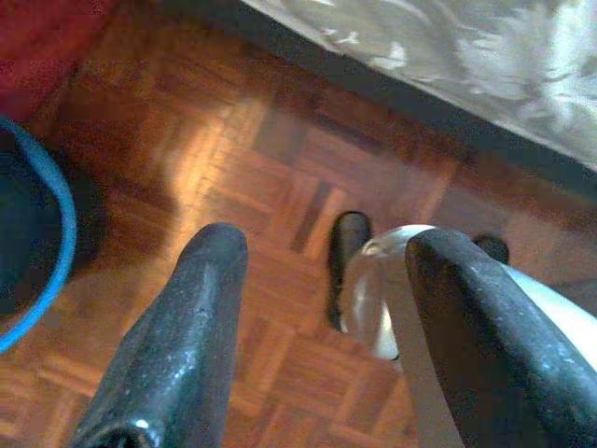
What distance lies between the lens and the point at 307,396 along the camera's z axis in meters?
0.676

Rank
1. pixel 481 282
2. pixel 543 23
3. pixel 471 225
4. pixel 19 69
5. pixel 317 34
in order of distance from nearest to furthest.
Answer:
pixel 481 282, pixel 543 23, pixel 317 34, pixel 19 69, pixel 471 225

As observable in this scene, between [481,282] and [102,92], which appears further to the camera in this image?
[102,92]

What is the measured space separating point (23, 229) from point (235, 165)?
329 millimetres

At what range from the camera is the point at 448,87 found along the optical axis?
0.407 m

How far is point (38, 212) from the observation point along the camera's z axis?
0.374m

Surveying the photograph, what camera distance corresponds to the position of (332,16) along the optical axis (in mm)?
356

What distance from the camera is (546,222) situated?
0.667m

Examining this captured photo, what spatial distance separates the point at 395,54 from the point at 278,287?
41.5 cm

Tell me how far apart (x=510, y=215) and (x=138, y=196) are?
642 mm

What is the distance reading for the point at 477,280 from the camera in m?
0.070

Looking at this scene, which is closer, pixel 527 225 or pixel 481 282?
pixel 481 282

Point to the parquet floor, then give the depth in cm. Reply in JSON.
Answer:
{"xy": [281, 168], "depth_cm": 62.5}

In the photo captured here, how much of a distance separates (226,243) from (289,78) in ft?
1.882

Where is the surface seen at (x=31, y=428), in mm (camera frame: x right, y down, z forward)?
(-456, 346, 635)

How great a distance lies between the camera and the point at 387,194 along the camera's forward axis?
646 mm

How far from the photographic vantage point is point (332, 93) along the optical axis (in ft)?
2.016

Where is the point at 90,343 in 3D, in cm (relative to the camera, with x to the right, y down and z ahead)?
(-35.3, 19.8, 62.7)
